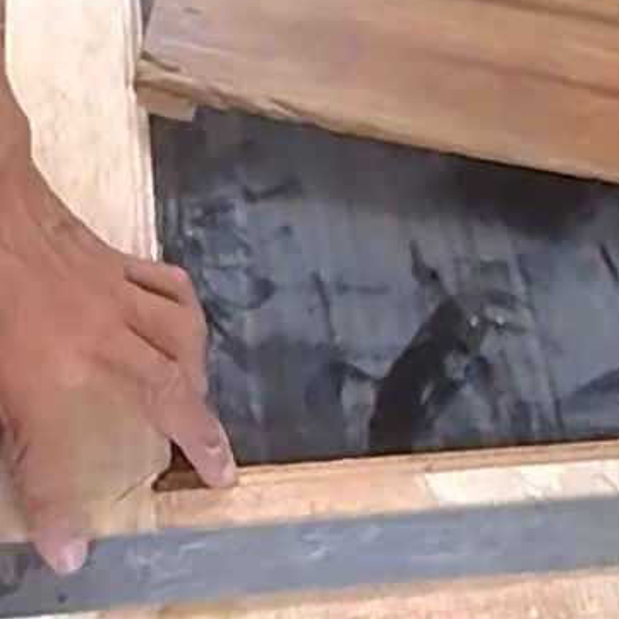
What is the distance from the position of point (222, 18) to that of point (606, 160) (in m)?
0.200

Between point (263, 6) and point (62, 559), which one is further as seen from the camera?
point (263, 6)

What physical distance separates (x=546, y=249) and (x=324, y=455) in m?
0.150

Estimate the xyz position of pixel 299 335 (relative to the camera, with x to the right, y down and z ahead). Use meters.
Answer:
(-0.005, 0.011, 0.469)

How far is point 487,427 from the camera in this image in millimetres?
464

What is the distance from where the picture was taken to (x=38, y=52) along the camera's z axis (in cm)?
49.1

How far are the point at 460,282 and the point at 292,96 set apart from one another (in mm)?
118

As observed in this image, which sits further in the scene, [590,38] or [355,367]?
[590,38]

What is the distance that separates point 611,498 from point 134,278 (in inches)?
8.50

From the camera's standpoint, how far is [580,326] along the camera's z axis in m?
0.488

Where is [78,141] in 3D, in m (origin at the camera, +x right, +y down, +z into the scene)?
(-0.112, -0.081, 0.477)

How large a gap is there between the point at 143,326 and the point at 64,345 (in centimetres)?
3.4

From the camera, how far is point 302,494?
43.0 cm

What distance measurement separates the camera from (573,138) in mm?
500

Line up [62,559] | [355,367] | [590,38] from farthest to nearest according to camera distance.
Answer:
1. [590,38]
2. [355,367]
3. [62,559]

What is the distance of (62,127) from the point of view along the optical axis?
47.8 centimetres

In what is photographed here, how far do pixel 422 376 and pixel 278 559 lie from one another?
0.108m

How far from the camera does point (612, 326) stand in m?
0.490

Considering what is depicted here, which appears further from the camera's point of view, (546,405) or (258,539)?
(546,405)

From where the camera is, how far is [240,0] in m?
0.500

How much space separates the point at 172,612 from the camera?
405 millimetres

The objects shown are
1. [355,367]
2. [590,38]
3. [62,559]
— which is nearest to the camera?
[62,559]

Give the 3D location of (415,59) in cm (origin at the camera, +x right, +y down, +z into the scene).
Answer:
(5.3, -12.4, 49.8)
